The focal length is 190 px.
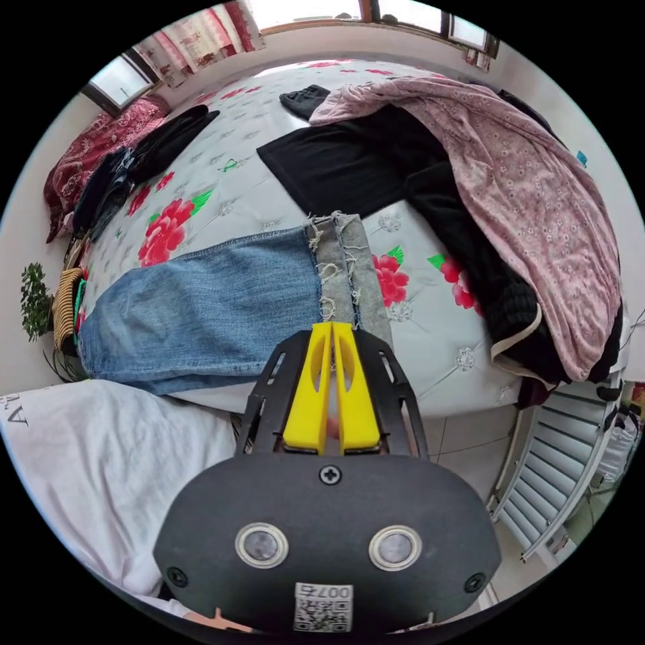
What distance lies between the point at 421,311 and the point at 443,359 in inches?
3.24

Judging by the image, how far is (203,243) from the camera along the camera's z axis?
318 millimetres

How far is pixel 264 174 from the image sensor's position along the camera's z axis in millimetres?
318

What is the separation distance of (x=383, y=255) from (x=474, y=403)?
0.966ft

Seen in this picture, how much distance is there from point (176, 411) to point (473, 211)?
675 mm

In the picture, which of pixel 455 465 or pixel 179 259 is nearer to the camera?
pixel 179 259

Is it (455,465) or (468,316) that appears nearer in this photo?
(468,316)

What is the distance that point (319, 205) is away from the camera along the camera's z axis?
29.3 cm

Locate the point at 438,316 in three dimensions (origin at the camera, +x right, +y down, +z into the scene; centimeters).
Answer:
(17.8, -2.1, 26.2)

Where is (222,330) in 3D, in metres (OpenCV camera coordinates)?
(-0.166, 0.001, 0.284)

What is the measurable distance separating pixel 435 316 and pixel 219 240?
41.2cm

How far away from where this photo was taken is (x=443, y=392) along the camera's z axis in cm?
25.1

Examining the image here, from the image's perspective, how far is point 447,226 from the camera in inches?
9.46

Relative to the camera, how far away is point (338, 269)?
0.269 metres

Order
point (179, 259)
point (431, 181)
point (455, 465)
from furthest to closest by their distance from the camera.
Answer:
point (455, 465) > point (179, 259) > point (431, 181)

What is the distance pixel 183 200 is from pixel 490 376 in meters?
0.793

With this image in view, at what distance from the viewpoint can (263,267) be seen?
285mm

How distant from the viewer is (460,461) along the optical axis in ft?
3.356

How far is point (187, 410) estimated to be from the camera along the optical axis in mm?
323

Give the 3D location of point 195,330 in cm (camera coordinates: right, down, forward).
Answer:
(-23.0, 0.1, 29.1)

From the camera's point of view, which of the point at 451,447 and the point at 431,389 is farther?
the point at 451,447

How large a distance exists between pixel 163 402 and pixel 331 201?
53.4 cm

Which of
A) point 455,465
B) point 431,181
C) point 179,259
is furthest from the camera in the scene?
point 455,465
